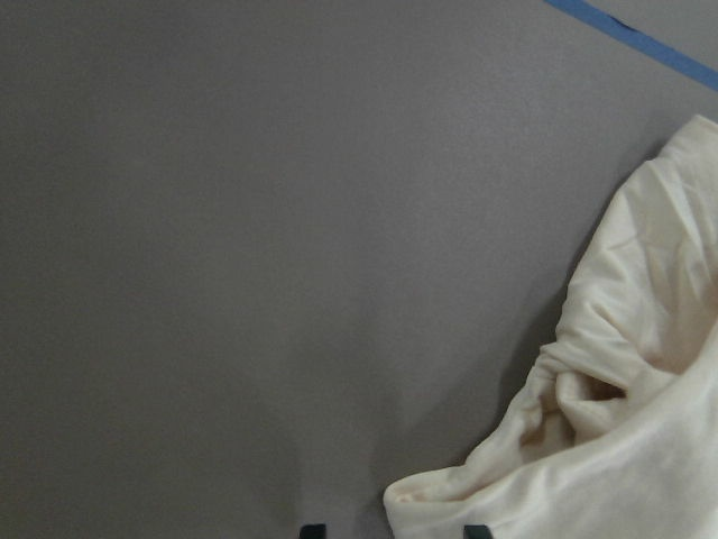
distance camera the surface at (435, 190)
Answer in millimetres. Roughly is fine.
The surface at (435, 190) lies at roughly 195 mm from the camera.
distance camera the surface at (282, 491)
Answer in millimetres. Roughly is fine.
The surface at (282, 491) lies at roughly 166 mm from the camera.
distance camera the surface at (684, 462)
Answer in millimetres. Roughly is fine.
The surface at (684, 462) lies at roughly 150 mm from the camera.
distance camera the surface at (343, 112)
Answer in millimetres. Roughly is fine.
The surface at (343, 112) lies at roughly 191 mm from the camera.
distance camera the surface at (453, 449)
Answer in millimetres. Roughly is fine.
The surface at (453, 449) lies at roughly 181 mm from the camera.
distance camera the surface at (374, 197)
Answer in millimetres. Roughly is fine.
The surface at (374, 197) lies at roughly 189 mm from the camera.
